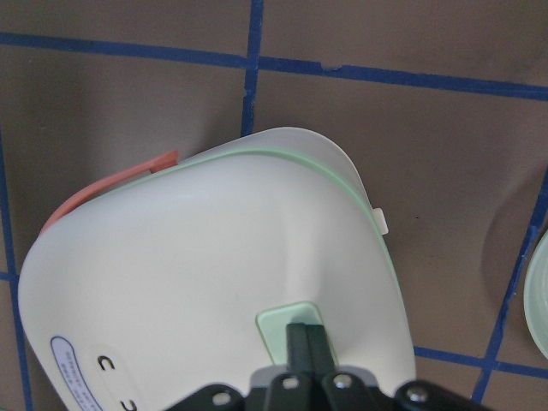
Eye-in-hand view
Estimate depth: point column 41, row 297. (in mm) 188
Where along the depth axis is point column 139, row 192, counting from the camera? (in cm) 18.0
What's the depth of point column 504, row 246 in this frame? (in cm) 32.8
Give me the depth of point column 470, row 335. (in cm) 35.6
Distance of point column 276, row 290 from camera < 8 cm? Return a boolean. false
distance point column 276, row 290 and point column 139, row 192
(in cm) 7.6
